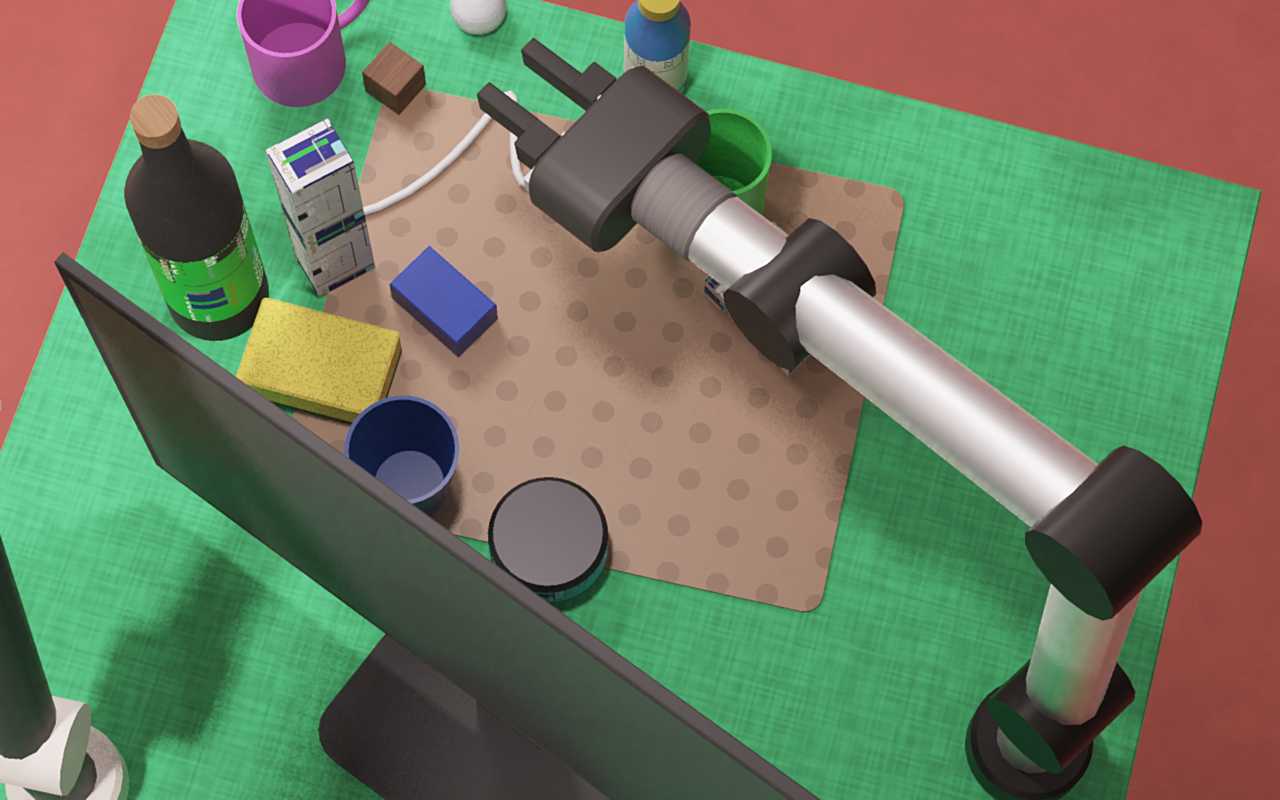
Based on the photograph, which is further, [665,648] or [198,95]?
[198,95]

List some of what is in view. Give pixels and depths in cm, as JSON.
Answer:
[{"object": "block", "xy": [443, 301], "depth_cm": 190.3}, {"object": "box", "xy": [322, 206], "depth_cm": 180.0}]

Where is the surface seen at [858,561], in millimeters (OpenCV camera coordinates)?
(157, 116, 1876)

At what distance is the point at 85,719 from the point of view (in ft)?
5.483

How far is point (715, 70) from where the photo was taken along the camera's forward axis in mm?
2005

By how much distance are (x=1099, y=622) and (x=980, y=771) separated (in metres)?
0.348

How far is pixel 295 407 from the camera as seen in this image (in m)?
1.900

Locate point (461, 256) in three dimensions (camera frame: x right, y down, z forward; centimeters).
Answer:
(-13.3, -10.7, 194.8)

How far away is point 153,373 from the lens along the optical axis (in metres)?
1.542

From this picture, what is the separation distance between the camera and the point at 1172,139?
2889mm

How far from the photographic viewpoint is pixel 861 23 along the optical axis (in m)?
2.931

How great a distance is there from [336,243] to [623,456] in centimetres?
25.7

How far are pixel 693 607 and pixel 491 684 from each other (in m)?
0.239

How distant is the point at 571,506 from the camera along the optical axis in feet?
6.061

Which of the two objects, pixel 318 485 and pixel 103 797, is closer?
pixel 318 485

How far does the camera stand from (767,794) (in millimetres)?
1403

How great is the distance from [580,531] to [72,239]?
3.837 ft
